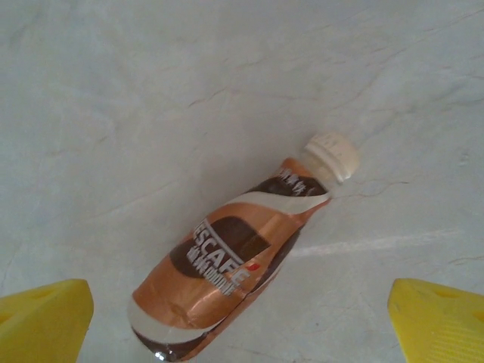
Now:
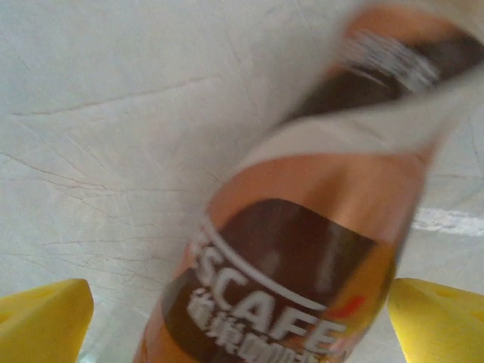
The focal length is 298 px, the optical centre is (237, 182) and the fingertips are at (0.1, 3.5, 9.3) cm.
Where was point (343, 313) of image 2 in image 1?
[250, 268]
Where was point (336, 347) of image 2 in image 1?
[243, 284]
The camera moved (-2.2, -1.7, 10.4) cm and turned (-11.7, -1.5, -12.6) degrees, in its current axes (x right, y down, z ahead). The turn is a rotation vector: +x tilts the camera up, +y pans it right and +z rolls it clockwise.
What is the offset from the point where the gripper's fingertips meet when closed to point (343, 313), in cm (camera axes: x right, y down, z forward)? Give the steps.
Same point in image 1: (250, 268)
Lens distortion: small
Corrected for the turn = (250, 268) rotated by (11.7, 1.5, 12.6) degrees = (245, 207)
Parallax in y = 207 - 313 = -106 px
Pixels from centre = 207 - 182 = 25 px
Depth = (focal length * move down - pixels from centre * move ahead) / parallax = (298 * (-1.7) - 25 * 10.4) / (-106) = (-506.6 - 260) / (-106) = -766.6 / (-106) = 7.2 cm
Right of the camera = (x - centre x) * depth / focal length = (343 - 237) * 7.2 / 298 = 2.6 cm
Down from the camera = (y - centre y) * depth / focal length = (313 - 182) * 7.2 / 298 = 3.2 cm
From the fingertips = (right, down, depth) - fingertips = (2.6, 3.2, 7.2) - (0.1, 3.5, 9.3) = (2.5, -0.3, -2.1) cm
Is that point where the fingertips would close? maybe
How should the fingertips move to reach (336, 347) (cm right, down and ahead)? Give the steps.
Same point in image 1: (243, 284)
Lens distortion: small
Corrected for the turn = (243, 284) rotated by (11.7, 1.5, 12.6) degrees = (235, 220)
Parallax in y = 220 - 347 = -127 px
Pixels from centre = 220 - 182 = 38 px
Depth = (focal length * move down - pixels from centre * move ahead) / parallax = (298 * (-1.7) - 38 * 10.4) / (-127) = (-506.6 - 395.2) / (-127) = -901.8 / (-127) = 7.1 cm
Right of the camera = (x - centre x) * depth / focal length = (336 - 237) * 7.1 / 298 = 2.4 cm
Down from the camera = (y - centre y) * depth / focal length = (347 - 182) * 7.1 / 298 = 3.9 cm
From the fingertips = (right, down, depth) - fingertips = (2.4, 3.9, 7.1) - (0.1, 3.5, 9.3) = (2.3, 0.4, -2.2) cm
Is that point where the fingertips would close? maybe
